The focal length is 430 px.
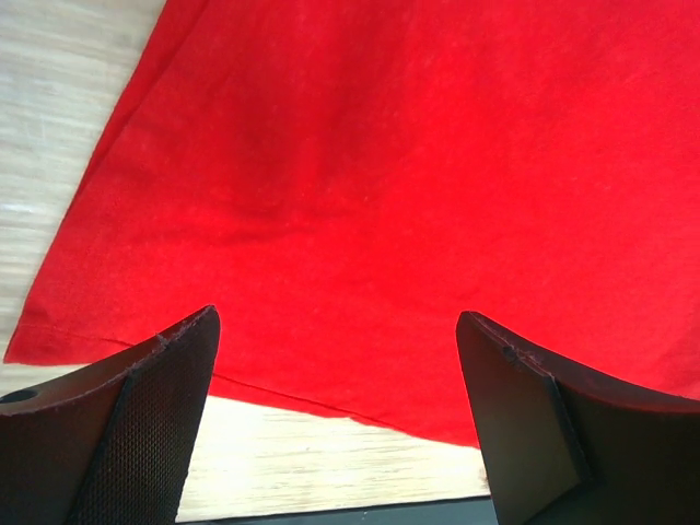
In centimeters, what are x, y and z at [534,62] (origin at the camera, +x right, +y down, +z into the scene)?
(8.8, -9.7, 20.4)

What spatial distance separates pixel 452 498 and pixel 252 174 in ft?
1.03

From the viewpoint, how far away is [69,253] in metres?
0.19

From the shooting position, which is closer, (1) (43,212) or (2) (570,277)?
(1) (43,212)

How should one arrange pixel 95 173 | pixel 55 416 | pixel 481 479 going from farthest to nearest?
1. pixel 481 479
2. pixel 95 173
3. pixel 55 416

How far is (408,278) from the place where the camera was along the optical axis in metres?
0.24

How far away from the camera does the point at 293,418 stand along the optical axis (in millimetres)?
271

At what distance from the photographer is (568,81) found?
0.698 ft

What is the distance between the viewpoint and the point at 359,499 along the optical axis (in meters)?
0.33

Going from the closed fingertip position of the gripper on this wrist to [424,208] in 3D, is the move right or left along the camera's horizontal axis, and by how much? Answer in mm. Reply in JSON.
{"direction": "right", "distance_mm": 42}

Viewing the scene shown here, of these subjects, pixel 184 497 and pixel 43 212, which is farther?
pixel 184 497

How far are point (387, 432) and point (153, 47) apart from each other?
10.37 inches

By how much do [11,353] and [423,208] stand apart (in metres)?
0.21

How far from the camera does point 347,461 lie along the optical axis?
303 millimetres

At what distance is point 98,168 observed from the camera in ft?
0.59

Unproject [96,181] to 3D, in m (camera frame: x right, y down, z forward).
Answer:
(-0.108, -0.036, 0.181)

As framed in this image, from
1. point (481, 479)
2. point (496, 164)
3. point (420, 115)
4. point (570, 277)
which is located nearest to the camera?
point (420, 115)

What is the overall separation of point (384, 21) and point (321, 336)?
16.1 cm

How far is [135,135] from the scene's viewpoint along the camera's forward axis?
176 mm

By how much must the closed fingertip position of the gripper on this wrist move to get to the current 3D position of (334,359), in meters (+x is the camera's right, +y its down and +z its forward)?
(-0.007, 0.038, 0.107)

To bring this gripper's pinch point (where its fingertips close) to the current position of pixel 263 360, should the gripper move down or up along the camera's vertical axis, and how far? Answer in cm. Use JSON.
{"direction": "down", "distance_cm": 3.6}

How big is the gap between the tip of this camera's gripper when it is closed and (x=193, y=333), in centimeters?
5.0

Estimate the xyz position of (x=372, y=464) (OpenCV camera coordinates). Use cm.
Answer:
(1.6, 14.5, 31.1)

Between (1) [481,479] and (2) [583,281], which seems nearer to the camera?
(2) [583,281]

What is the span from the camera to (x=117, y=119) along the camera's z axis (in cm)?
17.2

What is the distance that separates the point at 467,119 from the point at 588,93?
70 mm

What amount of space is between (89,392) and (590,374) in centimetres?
9.7
